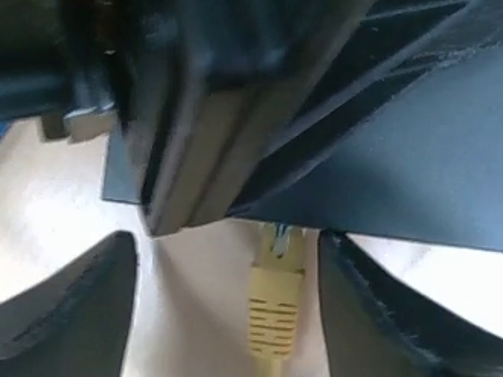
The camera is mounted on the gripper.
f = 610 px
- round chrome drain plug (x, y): not visible
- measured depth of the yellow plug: 158 millimetres
